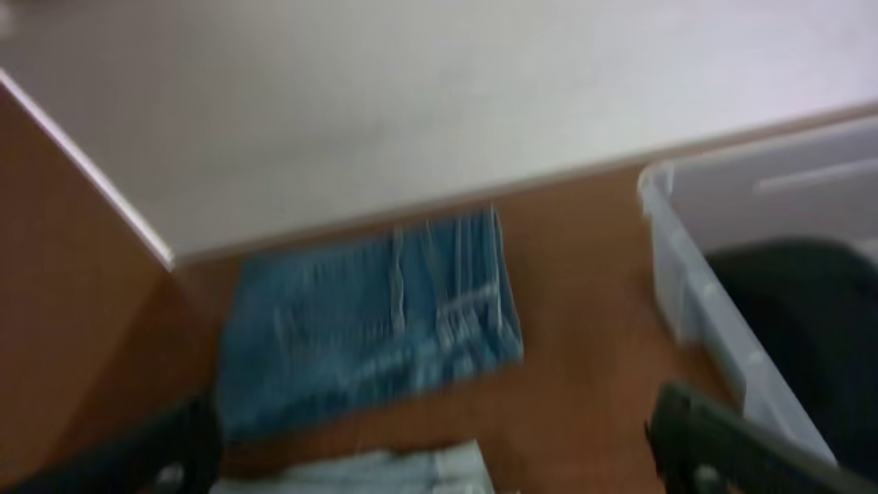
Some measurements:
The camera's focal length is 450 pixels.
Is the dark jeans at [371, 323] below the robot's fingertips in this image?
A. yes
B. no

B

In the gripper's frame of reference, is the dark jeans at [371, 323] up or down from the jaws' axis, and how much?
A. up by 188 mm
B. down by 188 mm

B

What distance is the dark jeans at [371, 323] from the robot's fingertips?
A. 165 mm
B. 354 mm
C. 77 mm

B

